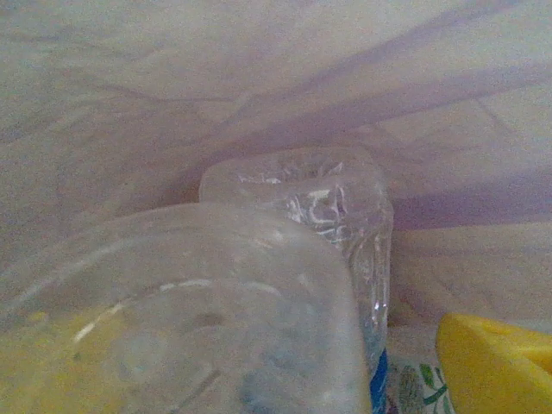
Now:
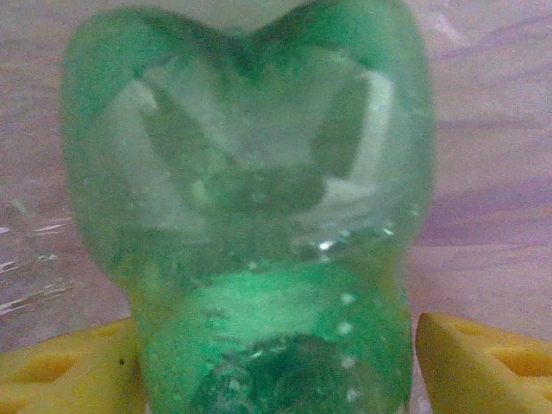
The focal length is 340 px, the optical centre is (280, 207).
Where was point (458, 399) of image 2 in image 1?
on the gripper
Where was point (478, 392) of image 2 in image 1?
on the gripper
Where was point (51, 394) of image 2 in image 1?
on the gripper
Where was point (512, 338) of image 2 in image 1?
on the gripper
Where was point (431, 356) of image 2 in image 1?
on the gripper
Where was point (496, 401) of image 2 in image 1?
on the gripper
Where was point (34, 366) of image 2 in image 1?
on the gripper
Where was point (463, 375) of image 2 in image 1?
on the gripper
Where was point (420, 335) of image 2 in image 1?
on the gripper
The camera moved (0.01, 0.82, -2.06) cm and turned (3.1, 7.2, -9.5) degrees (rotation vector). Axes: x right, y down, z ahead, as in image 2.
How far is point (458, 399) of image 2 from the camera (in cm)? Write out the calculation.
In image 1: it moves with the camera, so can't triangulate
Depth by eye: about 7.2 cm
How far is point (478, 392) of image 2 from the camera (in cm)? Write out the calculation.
In image 1: it moves with the camera, so can't triangulate
Depth by eye: about 6.5 cm
